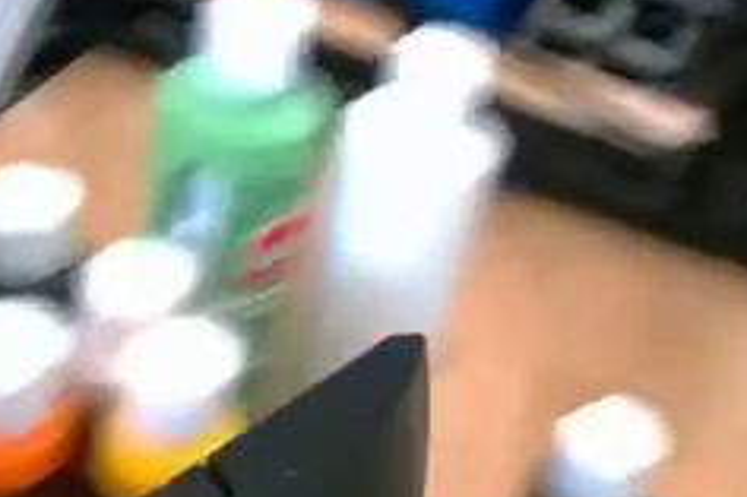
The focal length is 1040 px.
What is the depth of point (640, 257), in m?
0.549
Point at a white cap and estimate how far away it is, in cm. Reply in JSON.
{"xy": [261, 17], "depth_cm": 28.9}
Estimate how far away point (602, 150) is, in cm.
59.6
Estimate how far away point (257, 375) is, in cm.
34.9
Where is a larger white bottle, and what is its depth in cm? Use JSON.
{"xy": [422, 144], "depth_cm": 30.5}
